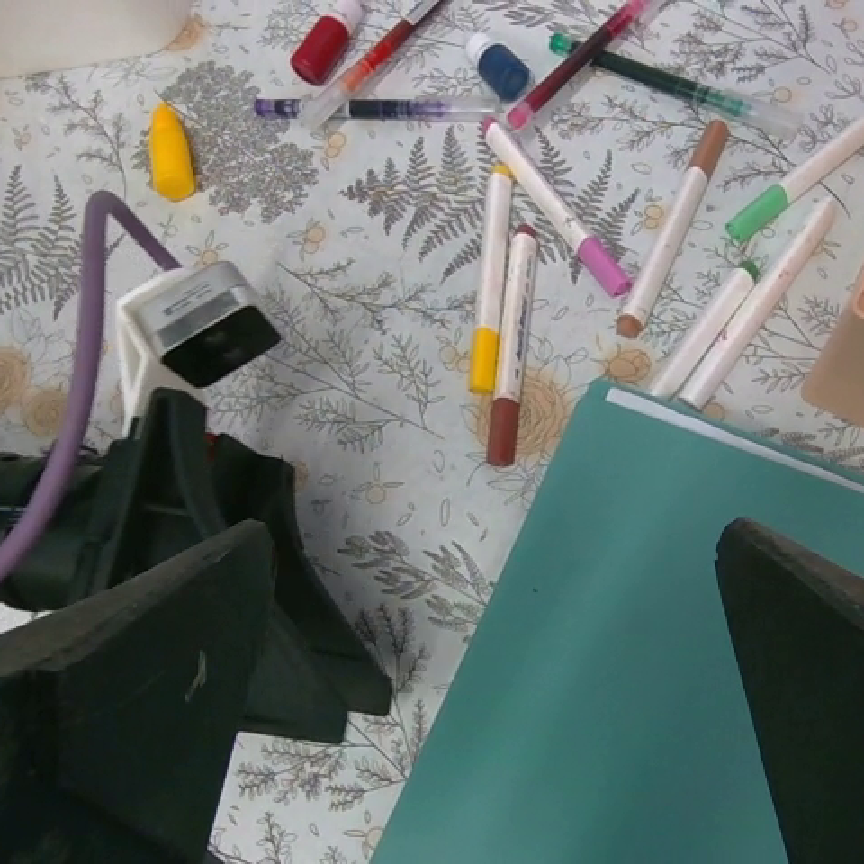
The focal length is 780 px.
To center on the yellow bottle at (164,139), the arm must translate left.
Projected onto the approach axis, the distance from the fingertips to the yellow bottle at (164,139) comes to 32.3 centimetres.
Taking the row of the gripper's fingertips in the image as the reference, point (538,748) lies below it.
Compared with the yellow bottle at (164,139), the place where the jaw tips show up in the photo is lower.
